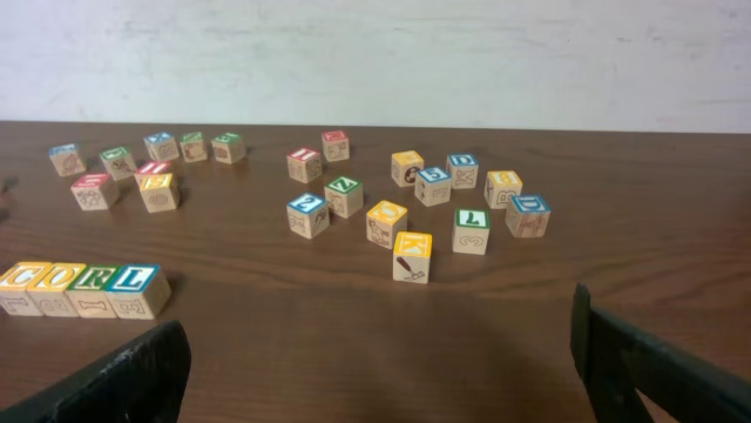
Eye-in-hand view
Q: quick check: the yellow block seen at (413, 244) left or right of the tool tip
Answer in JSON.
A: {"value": "right"}
